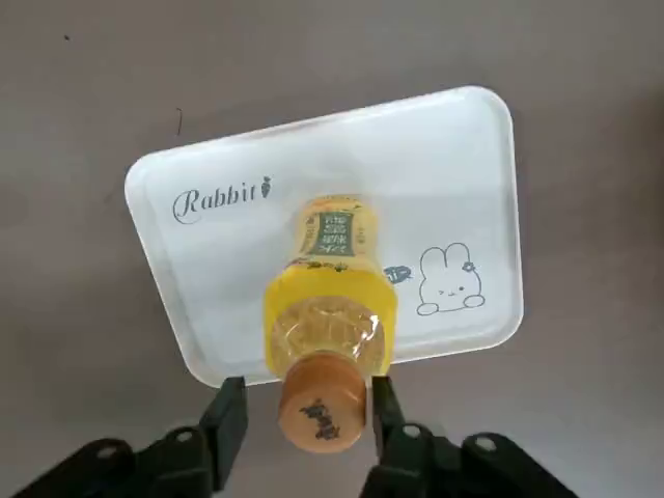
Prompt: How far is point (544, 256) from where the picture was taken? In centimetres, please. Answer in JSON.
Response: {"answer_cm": 33.9}

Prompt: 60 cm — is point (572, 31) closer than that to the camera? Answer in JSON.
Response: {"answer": true}

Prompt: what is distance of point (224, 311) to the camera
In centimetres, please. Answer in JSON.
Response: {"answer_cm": 36.1}

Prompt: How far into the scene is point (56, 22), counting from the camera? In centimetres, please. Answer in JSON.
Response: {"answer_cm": 29.3}

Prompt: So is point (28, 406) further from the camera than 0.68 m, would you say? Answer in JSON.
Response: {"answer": false}

